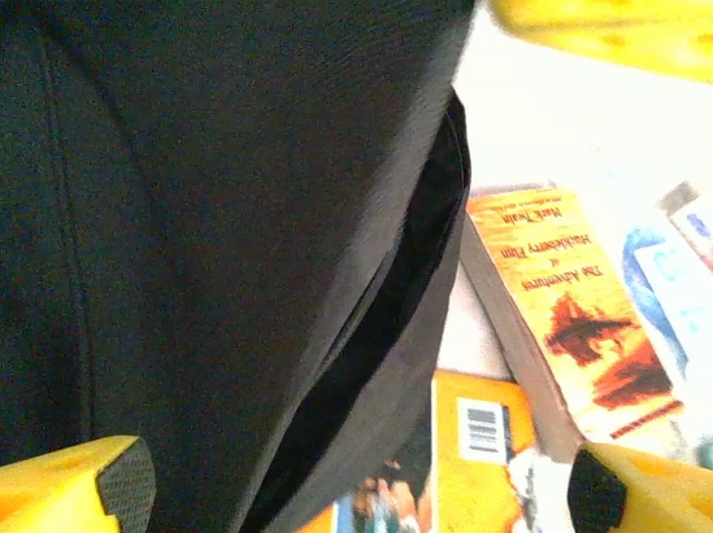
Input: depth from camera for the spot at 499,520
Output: 10.6in
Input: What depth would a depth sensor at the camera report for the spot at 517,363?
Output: 12.5in
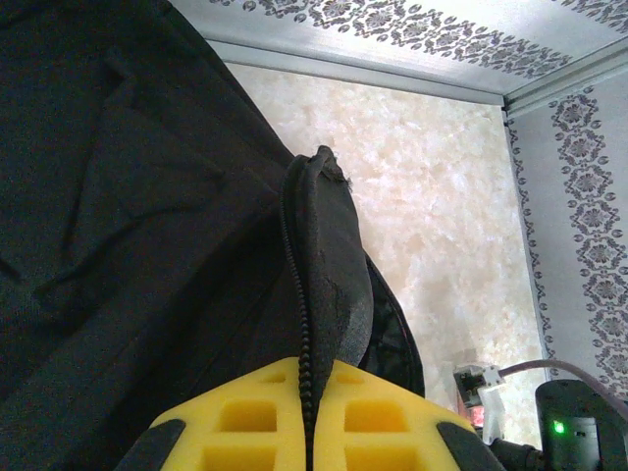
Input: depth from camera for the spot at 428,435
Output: 2.4in
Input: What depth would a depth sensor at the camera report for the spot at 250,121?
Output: 13.8in
